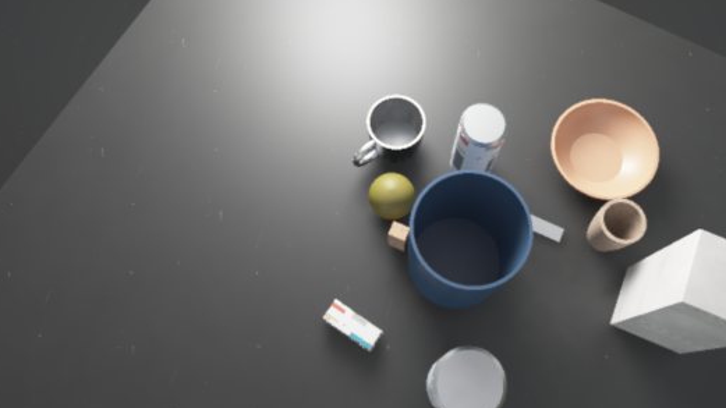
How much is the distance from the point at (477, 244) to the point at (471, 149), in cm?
14 cm
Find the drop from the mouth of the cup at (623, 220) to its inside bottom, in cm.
7 cm
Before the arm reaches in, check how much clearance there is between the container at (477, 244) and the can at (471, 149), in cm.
4 cm
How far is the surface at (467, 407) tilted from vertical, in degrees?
90 degrees
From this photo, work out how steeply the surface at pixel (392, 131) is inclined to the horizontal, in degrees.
0 degrees
